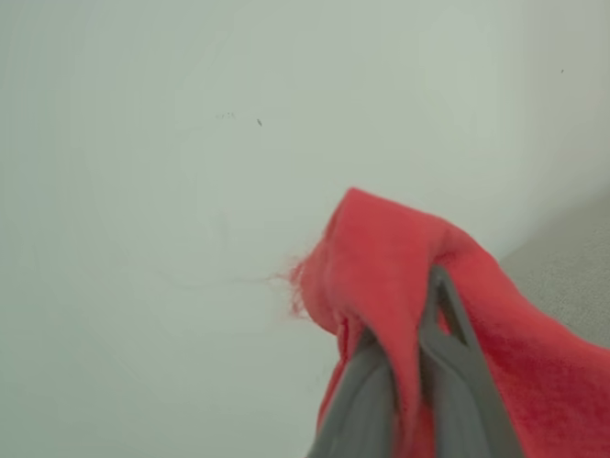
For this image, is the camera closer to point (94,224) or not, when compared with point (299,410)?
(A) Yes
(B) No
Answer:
(A) Yes
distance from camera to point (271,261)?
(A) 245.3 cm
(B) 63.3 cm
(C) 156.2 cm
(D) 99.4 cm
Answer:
(B) 63.3 cm
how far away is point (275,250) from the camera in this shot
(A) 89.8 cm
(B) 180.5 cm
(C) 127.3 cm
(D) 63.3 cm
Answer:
(D) 63.3 cm
